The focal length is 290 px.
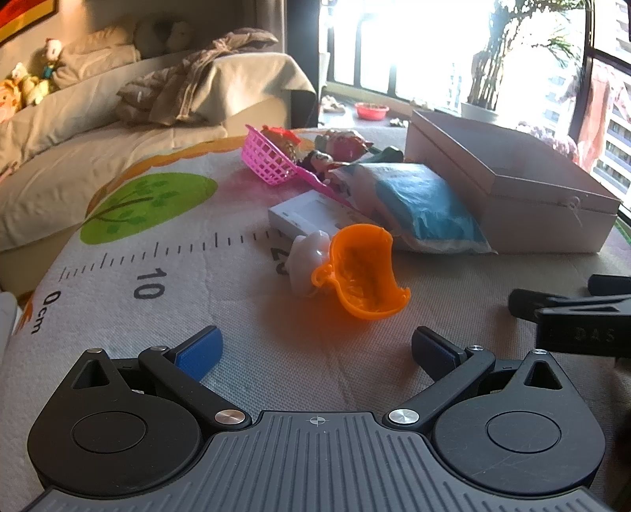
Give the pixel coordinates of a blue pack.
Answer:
[417,204]

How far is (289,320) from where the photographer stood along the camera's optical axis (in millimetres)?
164

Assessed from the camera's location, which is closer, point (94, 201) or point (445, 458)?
point (445, 458)

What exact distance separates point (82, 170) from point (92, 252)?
747mm

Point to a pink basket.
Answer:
[268,158]

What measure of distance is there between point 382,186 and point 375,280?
0.071 metres

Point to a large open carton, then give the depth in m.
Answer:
[512, 185], 0.170 m

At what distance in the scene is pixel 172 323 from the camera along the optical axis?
15.7cm

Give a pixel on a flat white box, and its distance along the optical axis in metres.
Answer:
(303,214), 0.213 metres

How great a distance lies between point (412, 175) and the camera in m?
0.208

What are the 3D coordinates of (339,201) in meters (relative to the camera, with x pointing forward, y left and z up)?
(0.228, -0.018, 0.046)

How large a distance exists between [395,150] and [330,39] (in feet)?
13.907

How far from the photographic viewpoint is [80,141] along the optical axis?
80.2cm

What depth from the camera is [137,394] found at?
6.1 centimetres

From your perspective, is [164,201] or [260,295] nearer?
[260,295]

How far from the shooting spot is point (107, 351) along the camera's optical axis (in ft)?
0.449

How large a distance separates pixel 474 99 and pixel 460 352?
2.161m

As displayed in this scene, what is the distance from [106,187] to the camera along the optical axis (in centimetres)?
51.7

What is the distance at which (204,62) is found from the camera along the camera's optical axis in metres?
0.709

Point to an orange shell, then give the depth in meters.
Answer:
(360, 273), 0.169 meters

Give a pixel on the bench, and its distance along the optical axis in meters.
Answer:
(196, 298), 0.174 meters

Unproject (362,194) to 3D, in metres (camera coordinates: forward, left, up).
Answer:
(0.222, -0.036, 0.051)

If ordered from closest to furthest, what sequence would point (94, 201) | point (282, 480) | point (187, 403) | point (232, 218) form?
point (282, 480)
point (187, 403)
point (232, 218)
point (94, 201)
